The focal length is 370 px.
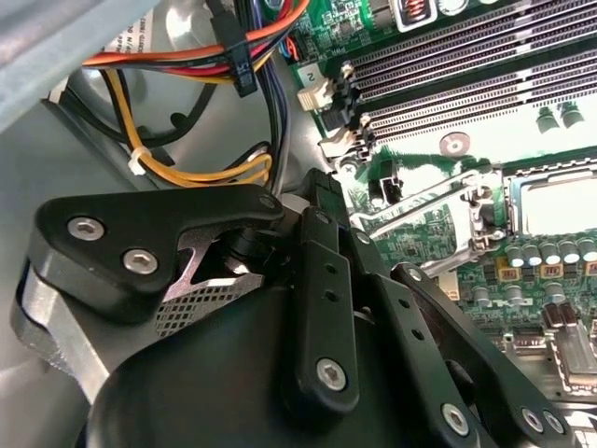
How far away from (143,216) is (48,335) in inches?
1.22

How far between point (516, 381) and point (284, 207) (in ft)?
0.26

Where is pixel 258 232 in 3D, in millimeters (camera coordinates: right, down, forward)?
(-11, 3, 108)

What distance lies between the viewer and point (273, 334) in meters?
0.07

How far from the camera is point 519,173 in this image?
14.5 cm

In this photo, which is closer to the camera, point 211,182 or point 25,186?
point 211,182

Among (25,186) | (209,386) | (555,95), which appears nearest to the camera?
(209,386)

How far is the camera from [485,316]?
23.0 centimetres

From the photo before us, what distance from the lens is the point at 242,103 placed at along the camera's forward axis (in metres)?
0.16

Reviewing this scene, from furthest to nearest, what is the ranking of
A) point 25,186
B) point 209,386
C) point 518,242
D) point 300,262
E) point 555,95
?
point 518,242, point 25,186, point 555,95, point 300,262, point 209,386

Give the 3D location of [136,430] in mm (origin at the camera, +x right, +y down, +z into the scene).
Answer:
(-22, 29, 50)

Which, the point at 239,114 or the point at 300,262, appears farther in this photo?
the point at 239,114

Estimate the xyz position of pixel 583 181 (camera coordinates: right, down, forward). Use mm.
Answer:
(108, -15, 138)

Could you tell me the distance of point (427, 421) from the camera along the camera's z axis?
0.07 m

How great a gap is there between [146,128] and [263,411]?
0.16 metres

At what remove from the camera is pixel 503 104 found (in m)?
0.12

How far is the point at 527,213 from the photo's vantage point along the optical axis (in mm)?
154

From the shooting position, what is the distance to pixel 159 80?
6.29 inches

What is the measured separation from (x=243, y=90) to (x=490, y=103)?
0.08 m

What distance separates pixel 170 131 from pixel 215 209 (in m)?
0.10

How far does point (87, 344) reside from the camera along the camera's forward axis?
2.57 inches

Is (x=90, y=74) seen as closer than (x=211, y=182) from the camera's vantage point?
No
